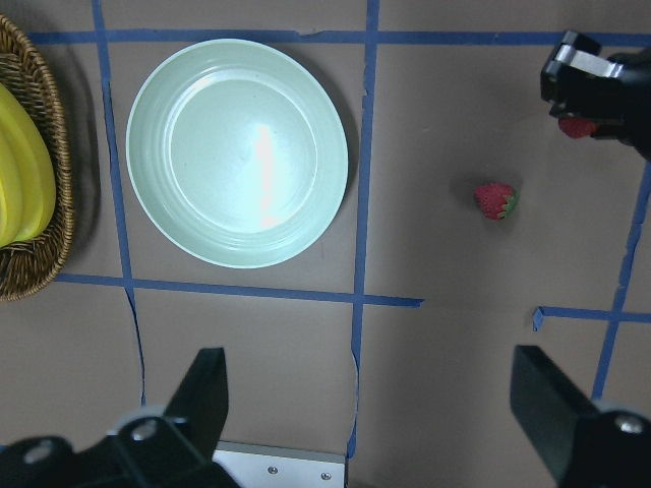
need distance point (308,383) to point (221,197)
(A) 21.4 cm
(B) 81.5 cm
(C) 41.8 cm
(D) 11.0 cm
(A)
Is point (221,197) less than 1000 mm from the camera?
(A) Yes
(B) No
(A)
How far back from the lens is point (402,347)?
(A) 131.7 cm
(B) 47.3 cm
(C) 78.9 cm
(B)
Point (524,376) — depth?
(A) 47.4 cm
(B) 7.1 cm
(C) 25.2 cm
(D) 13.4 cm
(D)
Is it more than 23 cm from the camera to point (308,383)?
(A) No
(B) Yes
(B)
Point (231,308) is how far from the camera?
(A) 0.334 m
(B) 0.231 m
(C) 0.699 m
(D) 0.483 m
(D)
